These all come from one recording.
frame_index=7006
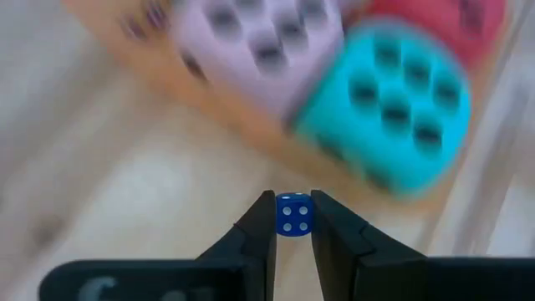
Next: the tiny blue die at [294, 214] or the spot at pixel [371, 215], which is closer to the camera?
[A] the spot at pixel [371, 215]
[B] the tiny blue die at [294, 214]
B
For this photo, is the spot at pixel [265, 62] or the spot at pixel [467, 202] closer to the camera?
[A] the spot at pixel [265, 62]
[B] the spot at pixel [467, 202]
A
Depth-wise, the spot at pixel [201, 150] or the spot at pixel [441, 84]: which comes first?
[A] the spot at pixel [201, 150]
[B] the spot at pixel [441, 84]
B
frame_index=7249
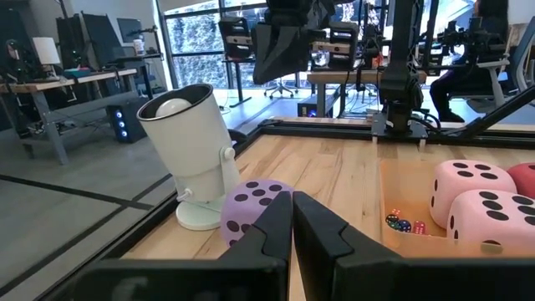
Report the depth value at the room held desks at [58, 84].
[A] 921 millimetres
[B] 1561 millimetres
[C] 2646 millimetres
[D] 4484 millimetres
C
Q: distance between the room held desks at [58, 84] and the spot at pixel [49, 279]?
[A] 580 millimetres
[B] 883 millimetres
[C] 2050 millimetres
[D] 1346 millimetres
C
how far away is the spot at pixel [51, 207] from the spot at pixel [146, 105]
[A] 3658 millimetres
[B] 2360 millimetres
B
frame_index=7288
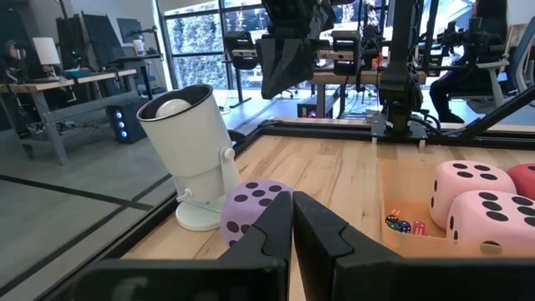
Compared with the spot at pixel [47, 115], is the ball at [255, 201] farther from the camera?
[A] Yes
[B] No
B
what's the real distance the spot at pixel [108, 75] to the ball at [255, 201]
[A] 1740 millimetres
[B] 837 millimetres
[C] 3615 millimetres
C
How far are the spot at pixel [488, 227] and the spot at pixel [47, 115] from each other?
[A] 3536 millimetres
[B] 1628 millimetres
A
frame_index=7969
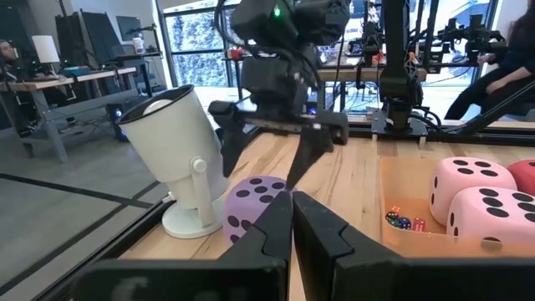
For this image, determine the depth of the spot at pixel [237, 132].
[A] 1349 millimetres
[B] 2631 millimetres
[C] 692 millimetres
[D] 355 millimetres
D
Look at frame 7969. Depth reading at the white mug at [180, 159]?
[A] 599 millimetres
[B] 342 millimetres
B
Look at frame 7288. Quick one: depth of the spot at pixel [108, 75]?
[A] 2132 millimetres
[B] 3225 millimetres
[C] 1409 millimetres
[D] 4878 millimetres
B
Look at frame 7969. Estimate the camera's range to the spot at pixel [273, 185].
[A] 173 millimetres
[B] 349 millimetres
B
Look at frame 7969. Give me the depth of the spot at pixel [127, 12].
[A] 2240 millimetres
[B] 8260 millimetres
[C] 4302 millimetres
C
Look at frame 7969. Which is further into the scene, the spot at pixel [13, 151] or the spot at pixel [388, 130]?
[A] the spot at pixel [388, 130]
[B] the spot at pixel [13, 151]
B
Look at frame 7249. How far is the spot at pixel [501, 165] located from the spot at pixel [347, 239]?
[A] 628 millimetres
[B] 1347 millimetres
A
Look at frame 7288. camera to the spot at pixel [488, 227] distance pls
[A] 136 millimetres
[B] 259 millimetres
B
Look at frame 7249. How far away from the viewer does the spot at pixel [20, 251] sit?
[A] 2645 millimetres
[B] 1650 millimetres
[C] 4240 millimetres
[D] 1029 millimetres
B
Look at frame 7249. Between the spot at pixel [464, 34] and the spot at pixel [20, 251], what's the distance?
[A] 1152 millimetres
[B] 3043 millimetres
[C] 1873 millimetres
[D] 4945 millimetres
B
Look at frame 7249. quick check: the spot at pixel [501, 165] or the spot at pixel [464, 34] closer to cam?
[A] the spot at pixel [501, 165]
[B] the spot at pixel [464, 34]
A
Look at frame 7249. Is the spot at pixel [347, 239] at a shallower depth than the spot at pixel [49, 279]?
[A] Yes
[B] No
A
